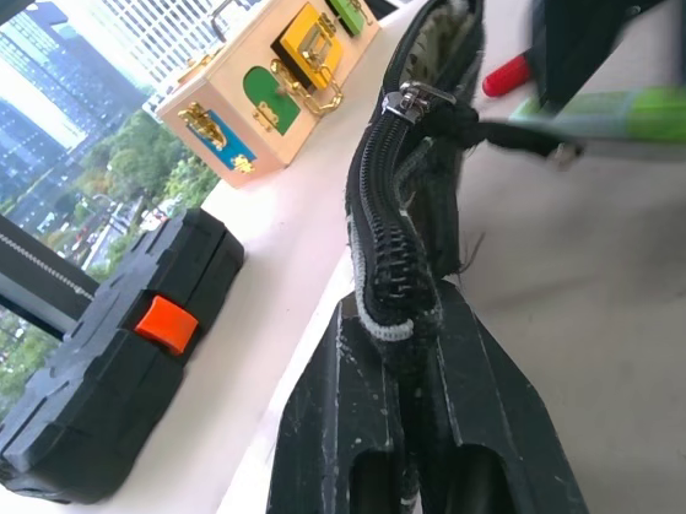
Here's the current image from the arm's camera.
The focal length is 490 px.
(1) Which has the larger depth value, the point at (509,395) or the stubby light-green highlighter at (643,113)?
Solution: the stubby light-green highlighter at (643,113)
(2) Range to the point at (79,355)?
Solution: approx. 30.9 cm
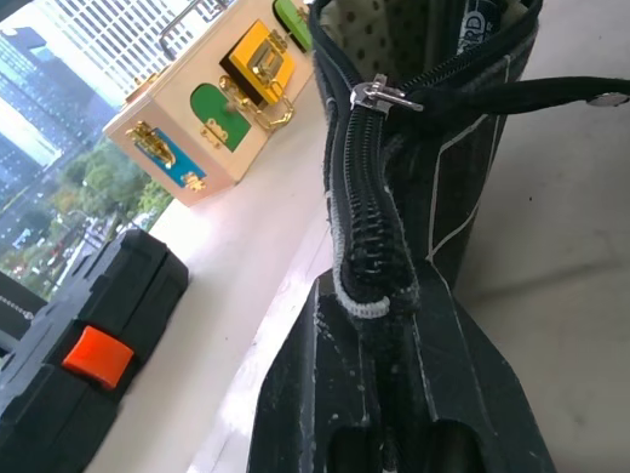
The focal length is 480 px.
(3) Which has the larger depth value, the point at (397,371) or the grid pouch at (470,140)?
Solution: the grid pouch at (470,140)
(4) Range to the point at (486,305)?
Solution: approx. 16.4 cm
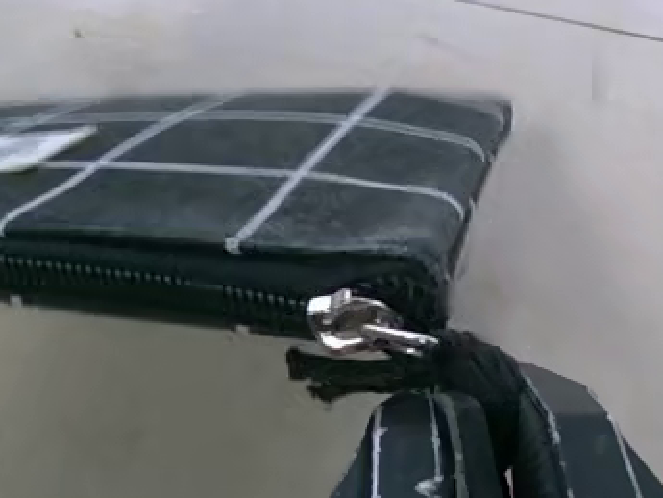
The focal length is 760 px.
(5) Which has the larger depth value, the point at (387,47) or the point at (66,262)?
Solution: the point at (387,47)
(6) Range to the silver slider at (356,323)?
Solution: approx. 8.7 cm
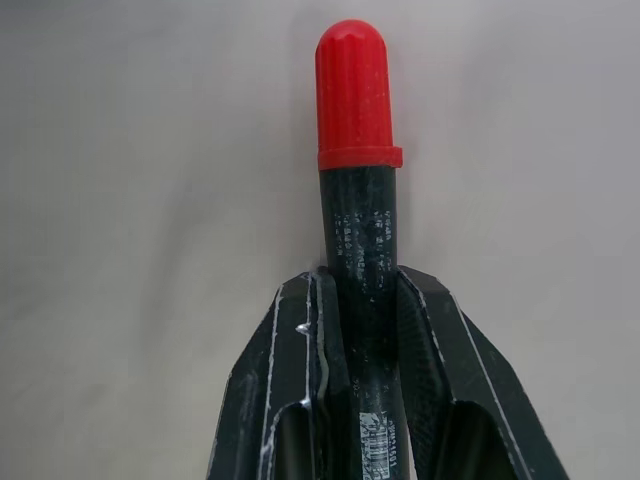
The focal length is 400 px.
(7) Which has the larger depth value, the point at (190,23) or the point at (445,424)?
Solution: the point at (190,23)
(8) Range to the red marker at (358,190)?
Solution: approx. 8.6 cm
